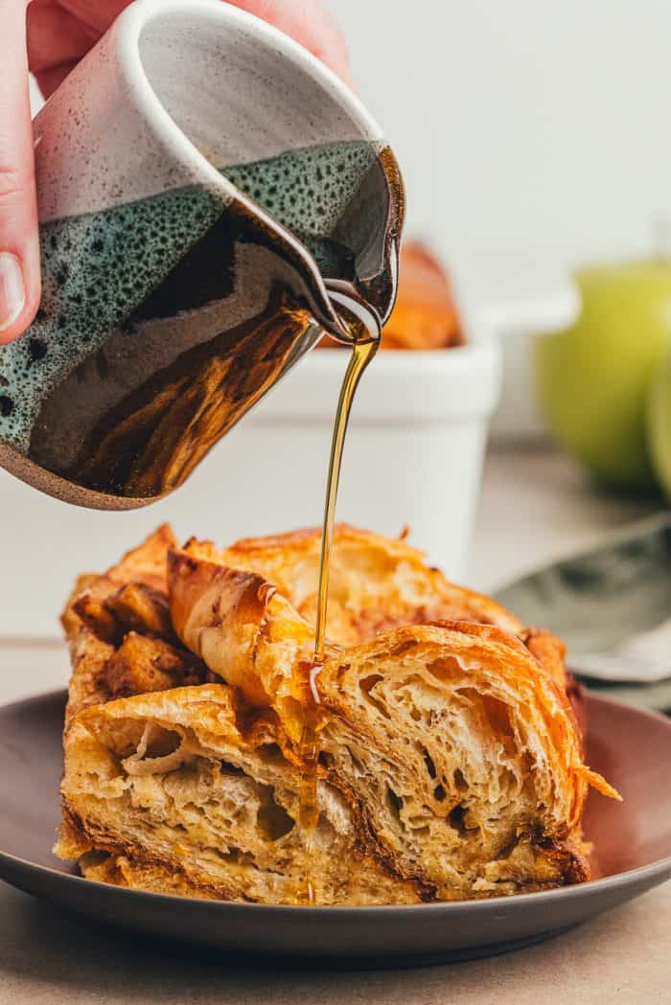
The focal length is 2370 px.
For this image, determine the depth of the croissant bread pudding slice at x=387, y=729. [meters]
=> Approximately 0.425 meters
